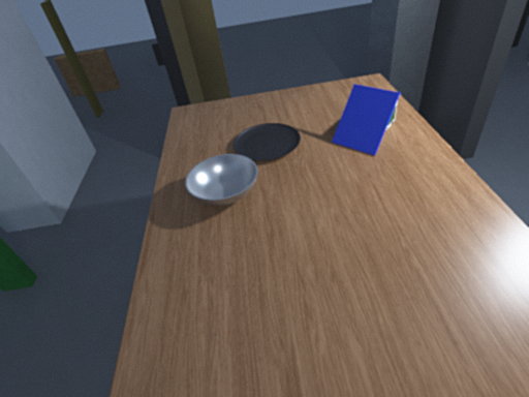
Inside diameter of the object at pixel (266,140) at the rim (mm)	167 millimeters
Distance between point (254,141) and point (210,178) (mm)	181 millimeters
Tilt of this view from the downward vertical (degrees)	49 degrees
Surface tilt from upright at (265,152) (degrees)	89 degrees
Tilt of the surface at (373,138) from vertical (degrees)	43 degrees
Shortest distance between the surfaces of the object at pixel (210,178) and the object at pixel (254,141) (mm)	46 millimeters
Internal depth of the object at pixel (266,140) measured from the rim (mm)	9 millimeters
